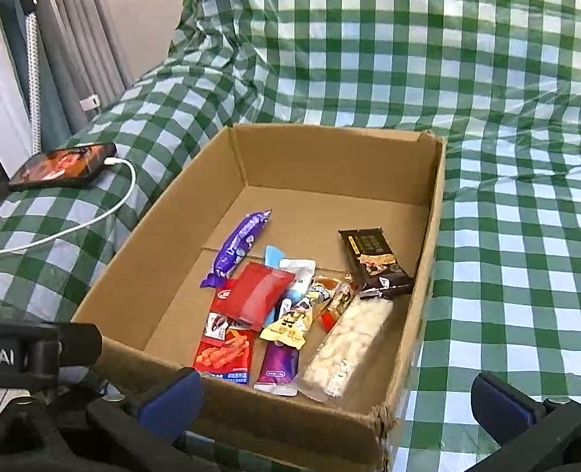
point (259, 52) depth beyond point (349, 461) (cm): 46.6
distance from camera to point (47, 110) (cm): 83.5
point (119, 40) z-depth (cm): 103.5
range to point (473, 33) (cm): 60.7
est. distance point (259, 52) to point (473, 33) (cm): 39.4
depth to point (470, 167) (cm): 58.7
